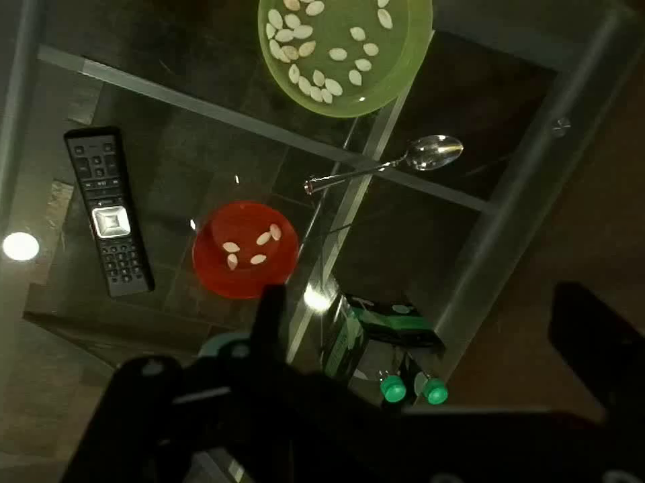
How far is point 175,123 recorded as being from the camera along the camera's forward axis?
1.785 feet

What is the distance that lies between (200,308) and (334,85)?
0.331 meters

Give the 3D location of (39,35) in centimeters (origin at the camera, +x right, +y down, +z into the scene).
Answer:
(-27.3, -19.9, 48.2)

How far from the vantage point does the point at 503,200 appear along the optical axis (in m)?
0.691

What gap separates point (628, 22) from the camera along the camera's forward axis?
610 mm

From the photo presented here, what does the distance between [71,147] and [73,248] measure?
14.3cm

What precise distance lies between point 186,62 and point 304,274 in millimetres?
301

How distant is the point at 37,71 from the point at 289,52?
252 millimetres

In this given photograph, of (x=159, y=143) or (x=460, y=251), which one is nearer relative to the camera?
(x=159, y=143)

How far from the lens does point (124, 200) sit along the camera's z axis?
1.713 feet

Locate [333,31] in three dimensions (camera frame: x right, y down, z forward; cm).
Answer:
(1.2, -22.1, 52.0)

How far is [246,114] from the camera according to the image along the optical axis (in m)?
0.558

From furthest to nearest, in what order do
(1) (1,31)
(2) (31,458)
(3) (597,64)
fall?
1. (2) (31,458)
2. (3) (597,64)
3. (1) (1,31)

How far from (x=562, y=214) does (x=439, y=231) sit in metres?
0.177

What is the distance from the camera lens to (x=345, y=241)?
660mm

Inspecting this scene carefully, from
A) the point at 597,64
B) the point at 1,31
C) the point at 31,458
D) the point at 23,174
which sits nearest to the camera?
the point at 1,31

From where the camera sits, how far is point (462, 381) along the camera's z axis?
2.621 feet

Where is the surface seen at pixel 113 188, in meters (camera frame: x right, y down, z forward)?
(-0.215, -0.055, 0.512)

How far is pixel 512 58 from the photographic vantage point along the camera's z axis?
1.962 ft

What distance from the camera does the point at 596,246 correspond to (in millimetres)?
642

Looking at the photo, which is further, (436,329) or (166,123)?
(436,329)

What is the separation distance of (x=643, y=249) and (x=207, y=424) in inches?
24.81
